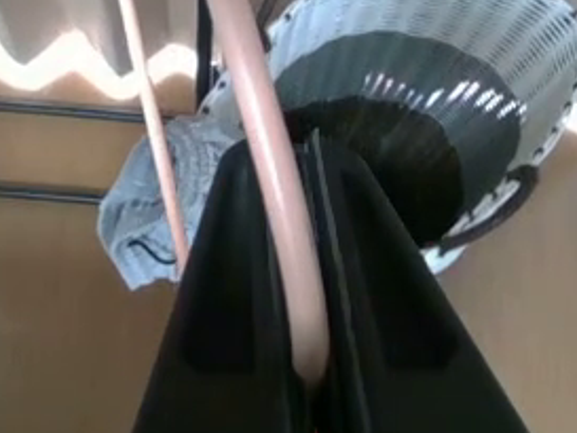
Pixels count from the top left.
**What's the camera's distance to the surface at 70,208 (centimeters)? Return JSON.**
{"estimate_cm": 115.7}

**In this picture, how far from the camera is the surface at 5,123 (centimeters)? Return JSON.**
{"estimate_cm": 118.6}

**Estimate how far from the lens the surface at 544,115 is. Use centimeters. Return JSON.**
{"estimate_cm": 88.5}

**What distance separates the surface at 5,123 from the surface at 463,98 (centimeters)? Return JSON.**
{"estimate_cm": 77.9}

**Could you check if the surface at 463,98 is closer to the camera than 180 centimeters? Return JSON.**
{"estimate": true}

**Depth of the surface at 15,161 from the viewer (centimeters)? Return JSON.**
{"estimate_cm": 116.8}

